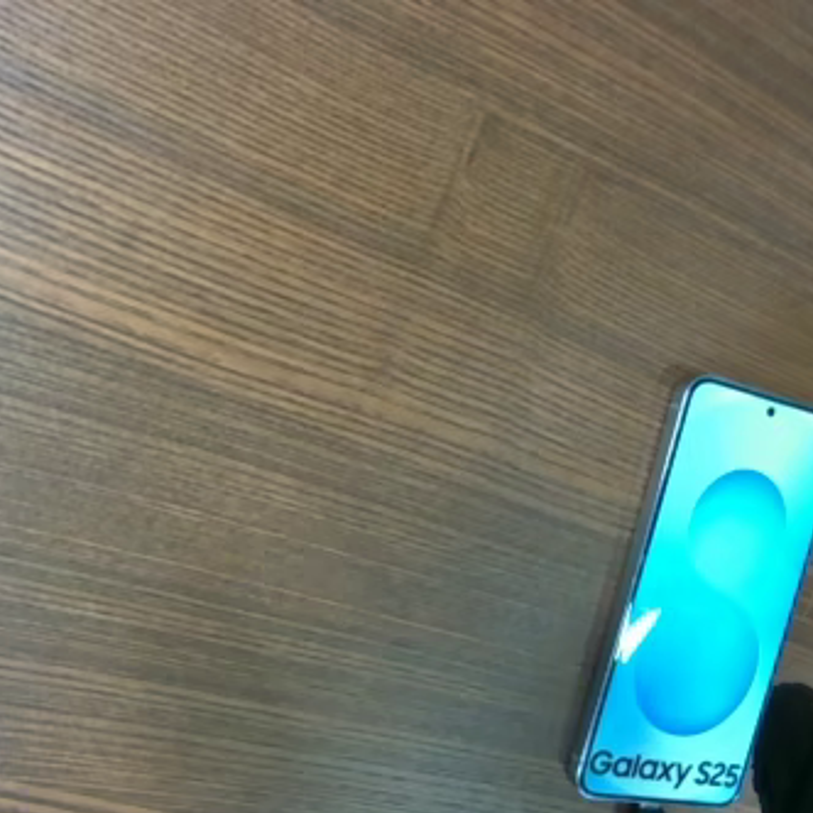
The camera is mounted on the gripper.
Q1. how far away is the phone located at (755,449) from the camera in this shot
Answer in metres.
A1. About 0.266m from the camera.

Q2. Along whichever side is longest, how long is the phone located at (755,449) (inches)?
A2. Somewhere around 5.7in.

